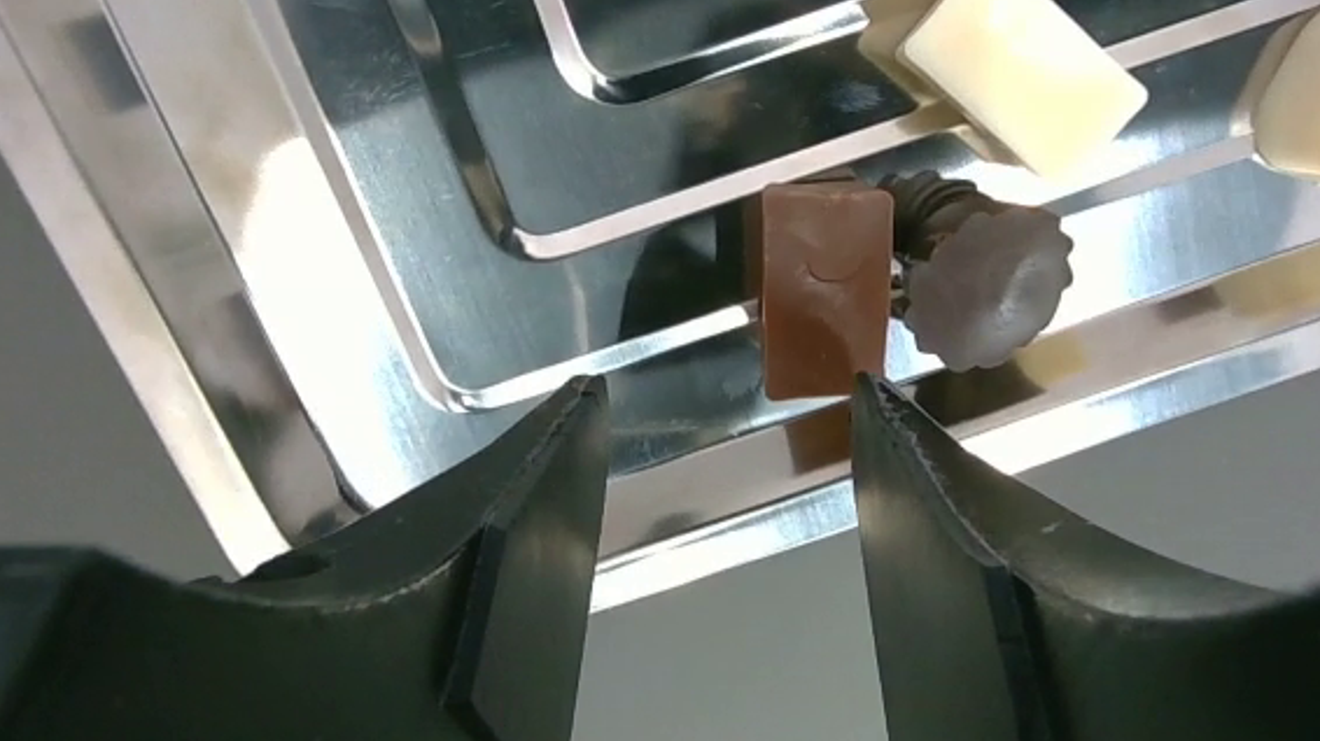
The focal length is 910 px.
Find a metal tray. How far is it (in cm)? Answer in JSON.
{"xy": [395, 47], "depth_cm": 14.8}
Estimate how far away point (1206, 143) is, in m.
0.163
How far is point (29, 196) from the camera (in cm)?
14.1
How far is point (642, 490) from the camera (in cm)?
16.9
